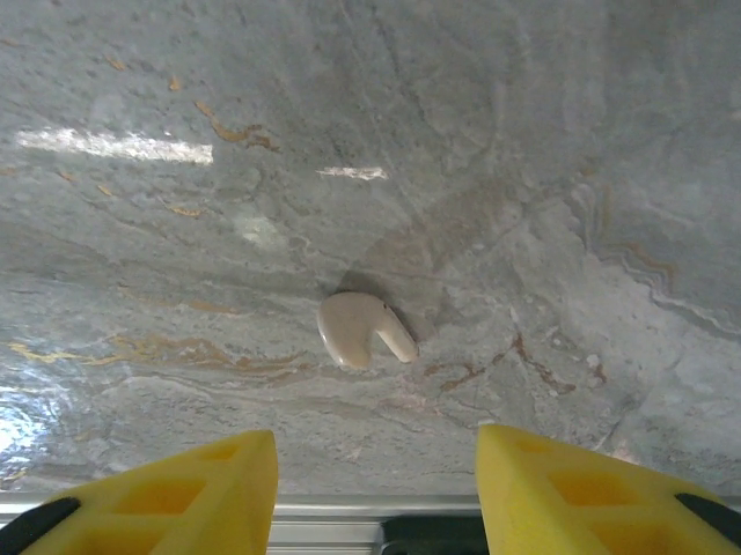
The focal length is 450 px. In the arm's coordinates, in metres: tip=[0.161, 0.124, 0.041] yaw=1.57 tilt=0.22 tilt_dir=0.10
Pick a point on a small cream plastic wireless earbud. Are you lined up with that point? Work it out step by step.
Small cream plastic wireless earbud: pixel (349, 317)
Where the gripper would land: (373, 356)
Gap right in the picture ≈ -0.005 m
Gap up in the picture ≈ 0.010 m
Picture right, in the arm's axes = (cos(yaw), sin(yaw)) = (cos(1.57), sin(1.57)) = (0.001, 1.000)
Picture up, in the arm's axes = (-sin(yaw), cos(yaw)) = (-1.000, 0.001)
Move = gap right × picture right + gap up × picture up = -0.005 × (0.001, 1.000) + 0.010 × (-1.000, 0.001) = (-0.010, -0.005) m
Goal = tip + move = (0.161, 0.124) + (-0.010, -0.005) = (0.151, 0.119) m
Length of the move = √((-0.010)² + (-0.005)²) = 0.011 m
Lined up (within 0.02 m)? 0.011 < 0.02, so yes
